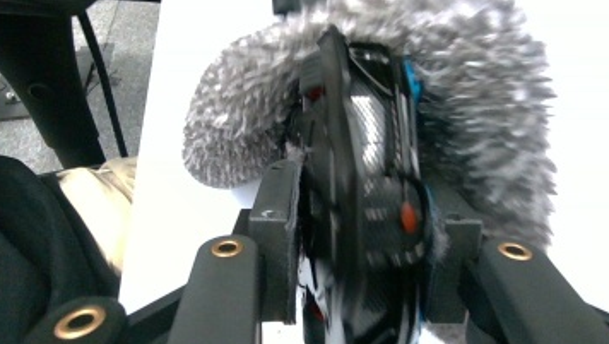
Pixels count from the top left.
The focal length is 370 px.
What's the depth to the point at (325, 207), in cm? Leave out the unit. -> 7.7
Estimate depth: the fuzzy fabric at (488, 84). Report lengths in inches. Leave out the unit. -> 3.1
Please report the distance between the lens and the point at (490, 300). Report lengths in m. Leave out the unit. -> 0.062
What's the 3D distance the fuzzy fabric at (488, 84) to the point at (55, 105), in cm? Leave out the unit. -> 47.7
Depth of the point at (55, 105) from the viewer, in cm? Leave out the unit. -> 42.4
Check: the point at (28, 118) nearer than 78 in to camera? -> yes
